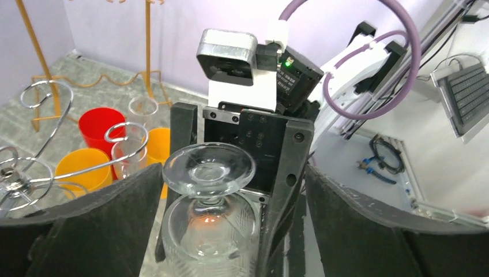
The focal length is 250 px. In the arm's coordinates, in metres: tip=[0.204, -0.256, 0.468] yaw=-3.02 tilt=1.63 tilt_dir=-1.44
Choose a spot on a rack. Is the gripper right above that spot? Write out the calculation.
Rack: pixel (19, 186)
Going straight down, the gripper lands at: (232, 171)
Gap right in the picture ≈ -0.179 m
Gap up in the picture ≈ 0.035 m (measured parallel to the ground, though from here the point appears below the landing spot)
Picture right, in the arm's axes = (cos(yaw), sin(yaw)) = (cos(-3.02), sin(-3.02)) = (-0.993, -0.121)
Picture up, in the arm's axes = (-sin(yaw), cos(yaw)) = (0.121, -0.993)
Move = gap right * picture right + gap up * picture up = -0.179 * (-0.993, -0.121) + 0.035 * (0.121, -0.993) = (0.182, -0.013) m
Target = tip + move = (0.204, -0.256) + (0.182, -0.013) = (0.386, -0.269) m
Distance to move = sqrt(0.182^2 + (-0.013)^2) = 0.182 m
Lined up (within 0.02 m)? 0.182 >= 0.02, so no
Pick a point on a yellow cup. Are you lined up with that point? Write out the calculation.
Yellow cup: pixel (85, 158)
Going straight down, the gripper lands at: (232, 171)
Gap right in the picture ≈ -0.218 m
Gap up in the picture ≈ 0.190 m
Picture right, in the arm's axes = (cos(yaw), sin(yaw)) = (cos(-3.02), sin(-3.02)) = (-0.993, -0.121)
Picture up, in the arm's axes = (-sin(yaw), cos(yaw)) = (0.121, -0.993)
Move = gap right * picture right + gap up * picture up = -0.218 * (-0.993, -0.121) + 0.190 * (0.121, -0.993) = (0.239, -0.162) m
Target = tip + move = (0.204, -0.256) + (0.239, -0.162) = (0.443, -0.418) m
Distance to move = sqrt(0.239^2 + (-0.162)^2) = 0.289 m
Lined up (within 0.02 m)? 0.289 >= 0.02, so no
